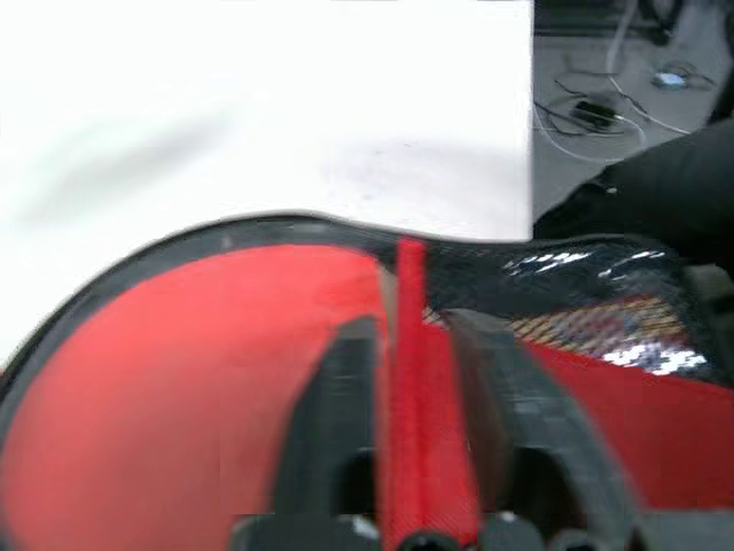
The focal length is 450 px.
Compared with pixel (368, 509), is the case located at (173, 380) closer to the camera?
no
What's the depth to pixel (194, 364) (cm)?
11.9cm from the camera.
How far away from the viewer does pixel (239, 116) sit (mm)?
About 337mm.
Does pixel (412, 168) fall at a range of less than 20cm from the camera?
no
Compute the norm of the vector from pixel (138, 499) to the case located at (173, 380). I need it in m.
The distance is about 0.029m.
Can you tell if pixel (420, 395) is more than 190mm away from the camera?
no
